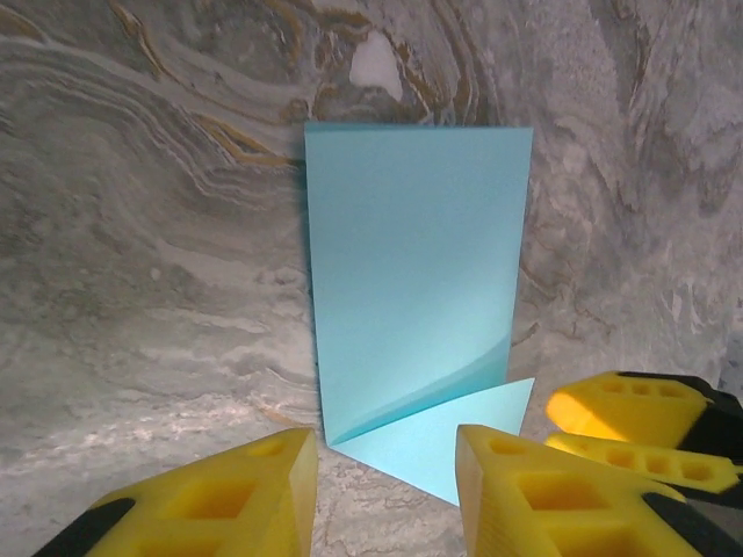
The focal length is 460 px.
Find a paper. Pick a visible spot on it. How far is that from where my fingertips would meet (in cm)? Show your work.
Where the fingertips would meet: pixel (383, 450), depth ≈ 9.3 cm
Paper: pixel (416, 205), depth ≈ 16.1 cm
Ahead = object depth − fingertip depth = 16.1 − 9.3 = 6.8 cm
Right of the fingertips ≈ 1.2 cm
Down from the fingertips ≈ -6.1 cm
Distance = √(ahead² + right² + down²) = √(6.8² + 1.2² + (-6.1)²) = 9.2 cm
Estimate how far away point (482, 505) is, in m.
0.07
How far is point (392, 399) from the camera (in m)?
0.17
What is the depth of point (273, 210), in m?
0.13
